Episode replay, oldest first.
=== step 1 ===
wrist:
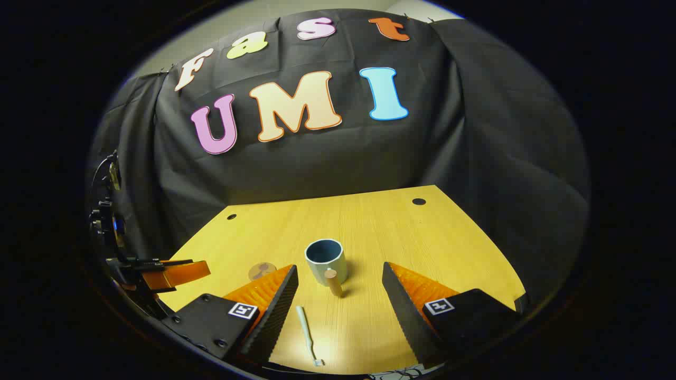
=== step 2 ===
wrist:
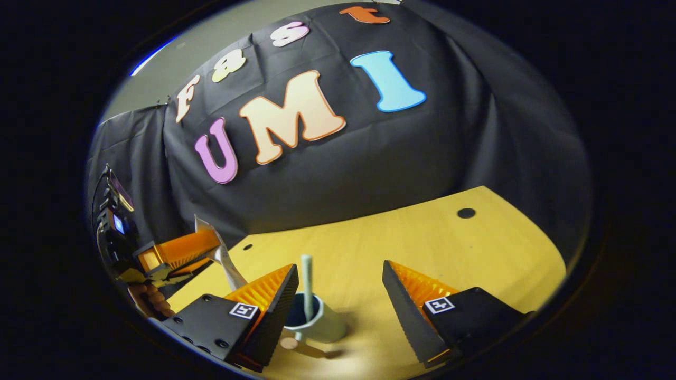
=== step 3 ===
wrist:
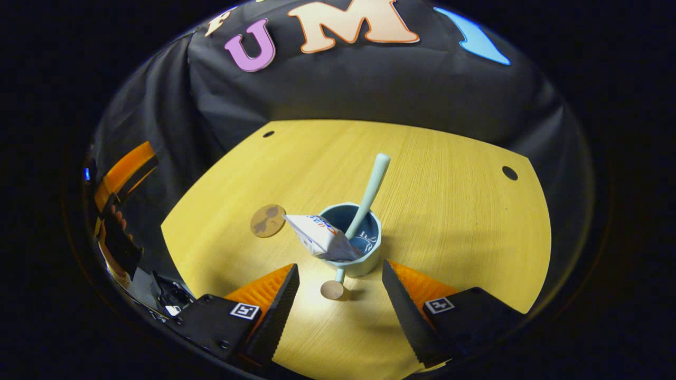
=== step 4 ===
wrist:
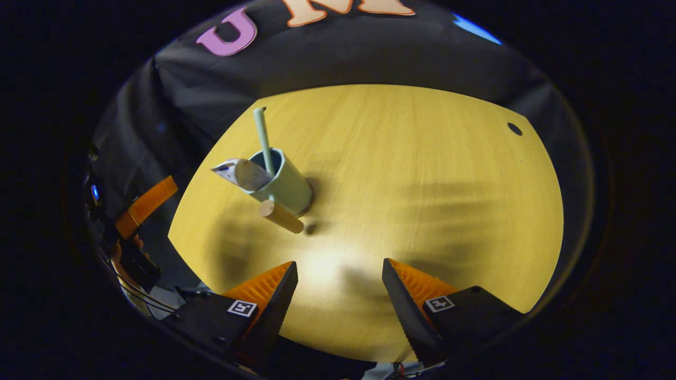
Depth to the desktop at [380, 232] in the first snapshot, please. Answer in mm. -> 454mm
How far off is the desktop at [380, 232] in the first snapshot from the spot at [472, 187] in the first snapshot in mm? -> 664mm
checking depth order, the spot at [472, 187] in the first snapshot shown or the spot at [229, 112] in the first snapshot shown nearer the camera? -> the spot at [229, 112] in the first snapshot shown
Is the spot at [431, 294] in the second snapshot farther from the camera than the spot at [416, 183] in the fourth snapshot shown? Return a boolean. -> false
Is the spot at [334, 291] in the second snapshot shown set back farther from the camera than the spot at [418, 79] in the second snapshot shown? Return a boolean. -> false
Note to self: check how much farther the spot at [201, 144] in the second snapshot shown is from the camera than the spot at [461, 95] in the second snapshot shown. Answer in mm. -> 183mm
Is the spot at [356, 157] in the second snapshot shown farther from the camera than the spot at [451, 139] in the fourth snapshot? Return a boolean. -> true
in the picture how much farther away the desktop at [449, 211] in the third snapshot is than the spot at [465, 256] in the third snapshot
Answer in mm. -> 60mm
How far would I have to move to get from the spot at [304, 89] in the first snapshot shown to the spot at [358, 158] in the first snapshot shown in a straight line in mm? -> 425mm
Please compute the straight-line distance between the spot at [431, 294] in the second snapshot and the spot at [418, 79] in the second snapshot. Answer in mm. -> 644mm
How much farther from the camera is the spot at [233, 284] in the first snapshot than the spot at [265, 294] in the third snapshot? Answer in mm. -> 225mm
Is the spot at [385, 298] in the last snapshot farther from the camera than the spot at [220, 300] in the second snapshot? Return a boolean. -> true
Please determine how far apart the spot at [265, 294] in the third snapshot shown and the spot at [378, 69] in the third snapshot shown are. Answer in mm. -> 594mm
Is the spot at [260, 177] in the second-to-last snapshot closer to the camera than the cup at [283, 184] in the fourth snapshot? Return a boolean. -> false
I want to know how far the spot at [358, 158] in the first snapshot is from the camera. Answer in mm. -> 706mm
